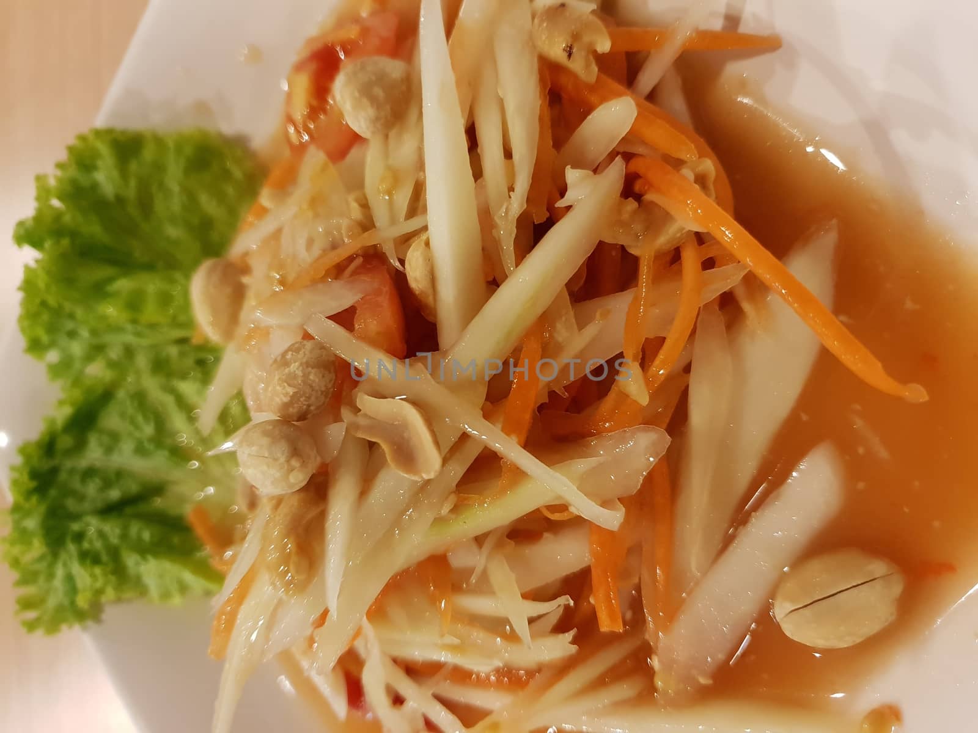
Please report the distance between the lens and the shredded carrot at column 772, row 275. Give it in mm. Its depth is about 104 millimetres.
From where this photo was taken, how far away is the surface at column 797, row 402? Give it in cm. The surface at column 797, row 402 sits about 12.1 centimetres away.
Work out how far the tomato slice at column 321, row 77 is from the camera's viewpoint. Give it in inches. Depth: 5.1 inches.
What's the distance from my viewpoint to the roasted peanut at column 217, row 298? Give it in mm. 124 millimetres from the camera.
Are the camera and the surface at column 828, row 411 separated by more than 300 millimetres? No.
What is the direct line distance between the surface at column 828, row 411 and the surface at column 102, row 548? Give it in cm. Around 11.2 centimetres.
